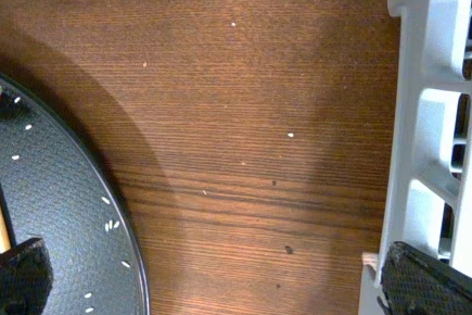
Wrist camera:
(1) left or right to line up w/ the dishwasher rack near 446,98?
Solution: Right
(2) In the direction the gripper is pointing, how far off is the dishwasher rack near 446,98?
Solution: 2.6 inches
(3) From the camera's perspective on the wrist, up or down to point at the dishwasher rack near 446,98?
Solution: Up
